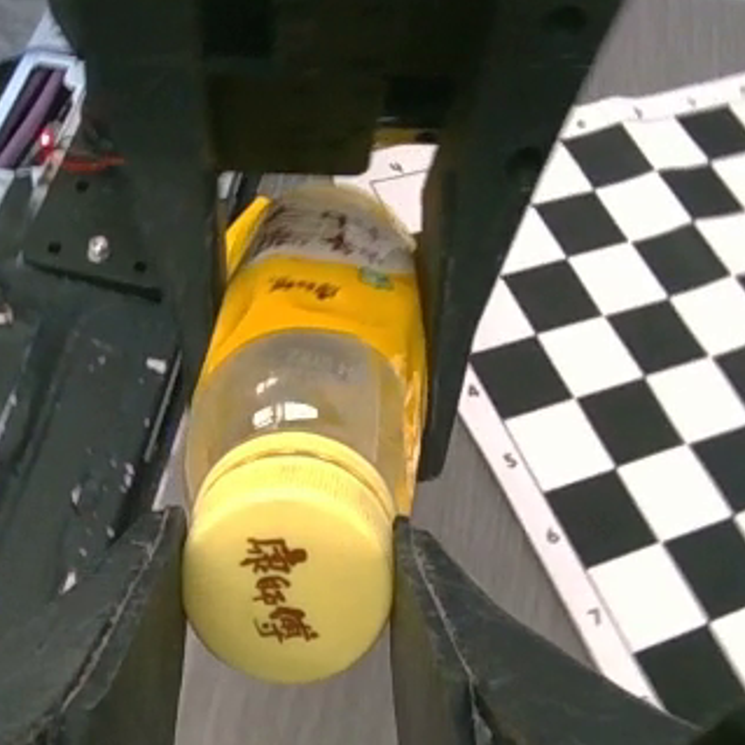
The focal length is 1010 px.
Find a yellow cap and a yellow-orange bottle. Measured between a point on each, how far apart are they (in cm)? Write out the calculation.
Yellow cap: pixel (290, 573), depth ≈ 14.4 cm
Yellow-orange bottle: pixel (311, 386), depth ≈ 16.8 cm
Offset in the image plane ≈ 2.8 cm
Depth offset = 16.8 - 14.4 = 2.4 cm
Distance = √(offset in the image plane² + depth offset²) = √(2.8² + 2.4²) = 3.7 cm
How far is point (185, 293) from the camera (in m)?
0.213
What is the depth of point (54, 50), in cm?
53.5
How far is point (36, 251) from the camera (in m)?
0.455
